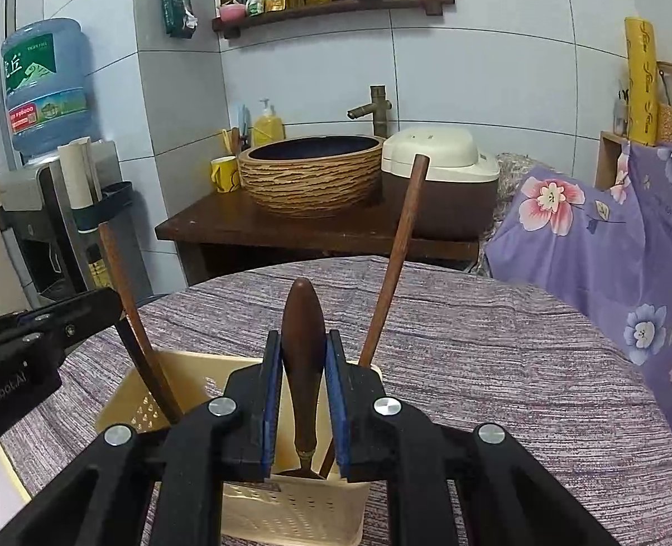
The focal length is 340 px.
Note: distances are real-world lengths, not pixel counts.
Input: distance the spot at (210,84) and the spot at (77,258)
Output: about 692 mm
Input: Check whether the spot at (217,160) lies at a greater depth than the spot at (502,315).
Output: yes
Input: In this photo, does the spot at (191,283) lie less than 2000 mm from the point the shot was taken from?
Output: yes
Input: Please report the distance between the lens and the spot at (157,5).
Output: about 639 mm
